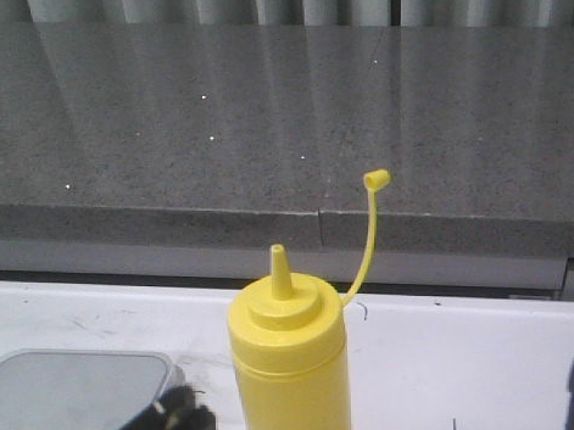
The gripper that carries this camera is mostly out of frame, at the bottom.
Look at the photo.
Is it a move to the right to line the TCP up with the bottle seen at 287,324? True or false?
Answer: false
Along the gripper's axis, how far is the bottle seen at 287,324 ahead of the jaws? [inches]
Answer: 6.5
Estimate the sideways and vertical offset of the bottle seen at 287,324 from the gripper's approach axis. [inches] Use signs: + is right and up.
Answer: (-1.8, -2.4)
